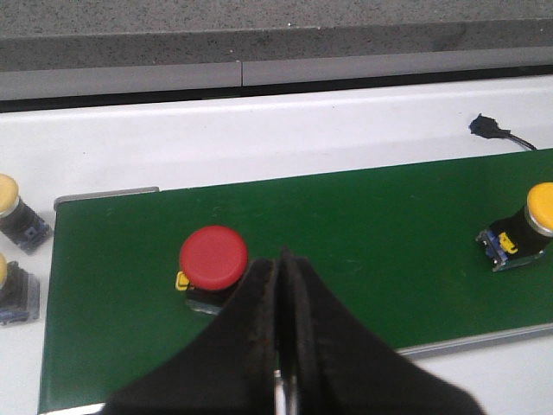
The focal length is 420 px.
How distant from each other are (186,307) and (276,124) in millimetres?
242

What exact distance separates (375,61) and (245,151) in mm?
181

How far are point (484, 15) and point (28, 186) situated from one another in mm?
491

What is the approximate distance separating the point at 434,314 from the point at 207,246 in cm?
16.9

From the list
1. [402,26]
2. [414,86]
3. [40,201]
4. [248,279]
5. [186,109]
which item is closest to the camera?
[248,279]

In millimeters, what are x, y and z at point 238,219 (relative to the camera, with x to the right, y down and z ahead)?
(-30, 24, 329)

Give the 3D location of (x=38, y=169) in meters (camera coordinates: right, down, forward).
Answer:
(-0.232, -0.019, 0.416)

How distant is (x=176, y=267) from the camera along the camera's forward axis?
30.6cm

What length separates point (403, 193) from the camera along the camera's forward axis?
0.351m

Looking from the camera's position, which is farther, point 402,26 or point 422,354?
point 402,26

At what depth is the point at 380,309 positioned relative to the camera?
0.300 m

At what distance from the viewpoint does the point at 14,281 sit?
0.315 metres

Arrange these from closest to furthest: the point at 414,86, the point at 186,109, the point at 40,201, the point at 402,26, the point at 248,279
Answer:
1. the point at 248,279
2. the point at 40,201
3. the point at 402,26
4. the point at 186,109
5. the point at 414,86

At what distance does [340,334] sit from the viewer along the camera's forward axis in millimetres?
74

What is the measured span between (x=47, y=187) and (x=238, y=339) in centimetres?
39.6

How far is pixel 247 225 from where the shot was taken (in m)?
0.327

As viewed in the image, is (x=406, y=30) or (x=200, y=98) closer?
(x=406, y=30)

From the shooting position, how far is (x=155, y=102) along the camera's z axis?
473mm

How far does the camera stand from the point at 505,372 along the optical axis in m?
0.347

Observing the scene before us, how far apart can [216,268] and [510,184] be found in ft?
0.865

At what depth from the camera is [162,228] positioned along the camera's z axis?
0.320 m

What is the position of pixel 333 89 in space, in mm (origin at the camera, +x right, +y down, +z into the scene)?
(66, -117, 502)
